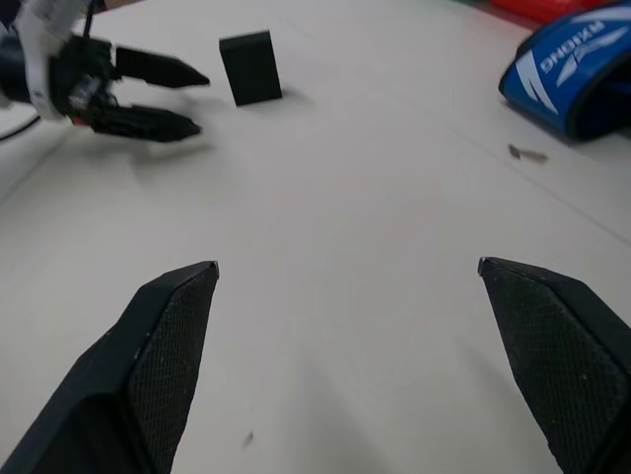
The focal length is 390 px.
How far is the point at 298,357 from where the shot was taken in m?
0.19

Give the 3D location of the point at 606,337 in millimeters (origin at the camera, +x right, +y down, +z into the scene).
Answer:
(48, 16, 62)

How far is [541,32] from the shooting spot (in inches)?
11.29

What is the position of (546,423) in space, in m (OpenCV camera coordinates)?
(0.045, 0.036, 0.073)

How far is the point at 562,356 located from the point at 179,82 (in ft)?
1.19

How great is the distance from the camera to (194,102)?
36.7 cm

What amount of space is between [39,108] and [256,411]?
0.26 metres

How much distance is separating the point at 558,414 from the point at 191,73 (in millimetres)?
362

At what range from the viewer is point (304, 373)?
18.8 centimetres

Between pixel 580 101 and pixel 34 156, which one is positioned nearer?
pixel 580 101

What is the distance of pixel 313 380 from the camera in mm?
185

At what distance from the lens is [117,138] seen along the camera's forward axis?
33.9cm

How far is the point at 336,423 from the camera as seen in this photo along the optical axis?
0.554 ft

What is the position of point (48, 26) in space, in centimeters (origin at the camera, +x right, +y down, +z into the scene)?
(-16.9, -13.6, 24.9)

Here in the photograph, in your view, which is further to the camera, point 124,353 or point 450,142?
point 450,142

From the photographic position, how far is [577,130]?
0.27 m

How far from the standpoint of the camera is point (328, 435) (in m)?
0.17

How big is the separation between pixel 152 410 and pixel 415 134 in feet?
0.93

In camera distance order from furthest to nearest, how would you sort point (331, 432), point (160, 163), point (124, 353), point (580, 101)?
1. point (160, 163)
2. point (580, 101)
3. point (331, 432)
4. point (124, 353)

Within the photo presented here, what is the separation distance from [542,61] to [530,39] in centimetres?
3.2

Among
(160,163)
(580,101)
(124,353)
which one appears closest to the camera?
(124,353)

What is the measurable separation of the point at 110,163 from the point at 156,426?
0.30 metres

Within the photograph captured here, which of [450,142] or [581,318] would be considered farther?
[450,142]
